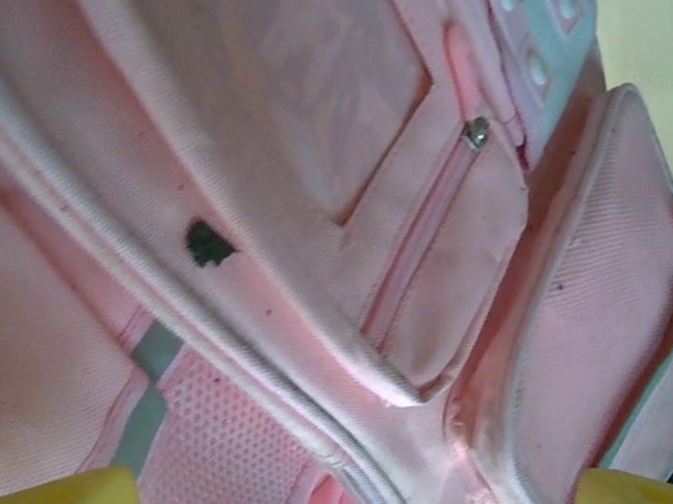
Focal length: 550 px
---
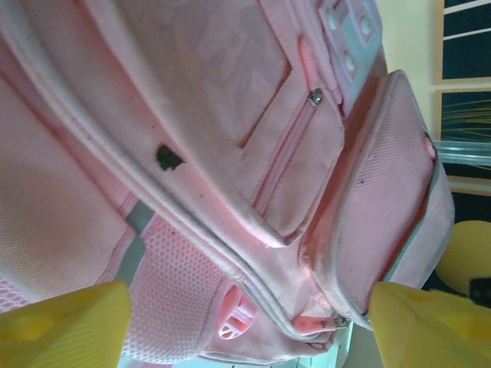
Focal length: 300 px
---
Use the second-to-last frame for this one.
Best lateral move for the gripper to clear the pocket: left.
